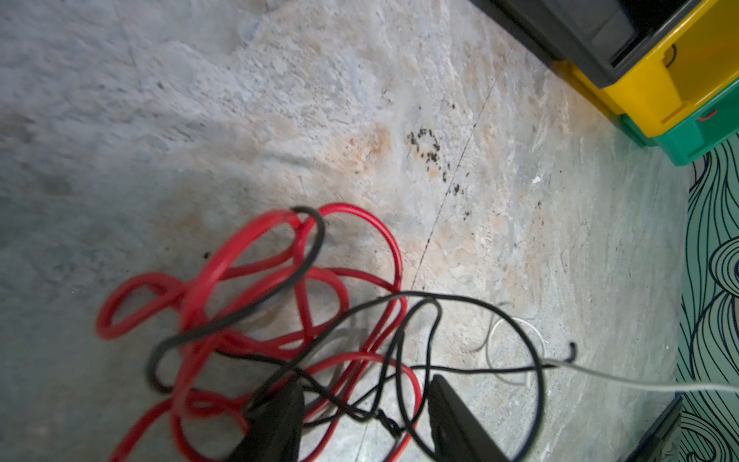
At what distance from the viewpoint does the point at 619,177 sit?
27.4 centimetres

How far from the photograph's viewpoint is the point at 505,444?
0.584 feet

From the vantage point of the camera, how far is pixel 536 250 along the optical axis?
18.8cm

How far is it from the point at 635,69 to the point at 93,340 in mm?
291

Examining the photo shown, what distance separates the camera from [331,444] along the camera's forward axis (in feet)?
0.352

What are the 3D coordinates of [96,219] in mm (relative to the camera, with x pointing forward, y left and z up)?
(68, 70, 5)

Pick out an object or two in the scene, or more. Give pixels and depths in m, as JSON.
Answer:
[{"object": "tabletop", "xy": [239, 100], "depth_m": 0.085}]

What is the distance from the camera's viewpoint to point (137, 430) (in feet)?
0.242

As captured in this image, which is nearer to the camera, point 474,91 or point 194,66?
point 194,66

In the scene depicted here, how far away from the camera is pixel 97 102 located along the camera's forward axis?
0.067 metres

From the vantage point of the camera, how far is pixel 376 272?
116mm

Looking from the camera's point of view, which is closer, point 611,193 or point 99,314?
point 99,314

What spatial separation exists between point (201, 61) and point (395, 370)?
133mm

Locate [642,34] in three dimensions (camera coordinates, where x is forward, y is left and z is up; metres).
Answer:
(0.151, -0.162, 0.111)

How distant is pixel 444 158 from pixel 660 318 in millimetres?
501

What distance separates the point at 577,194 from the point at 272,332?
26.0cm

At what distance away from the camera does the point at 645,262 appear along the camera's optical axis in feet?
1.106

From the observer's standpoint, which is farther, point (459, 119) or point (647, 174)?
point (647, 174)
